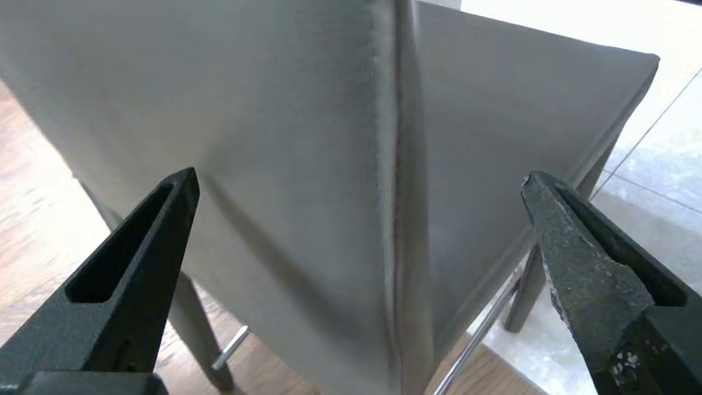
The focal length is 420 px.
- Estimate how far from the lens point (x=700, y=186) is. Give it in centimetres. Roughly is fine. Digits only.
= 102
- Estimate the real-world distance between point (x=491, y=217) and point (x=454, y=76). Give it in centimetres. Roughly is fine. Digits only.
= 16
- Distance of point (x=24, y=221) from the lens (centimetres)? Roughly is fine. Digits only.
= 107
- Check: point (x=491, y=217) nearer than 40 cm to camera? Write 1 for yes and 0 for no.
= 1
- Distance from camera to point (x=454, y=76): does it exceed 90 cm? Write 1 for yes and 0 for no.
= 0
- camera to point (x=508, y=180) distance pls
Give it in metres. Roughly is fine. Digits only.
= 0.29
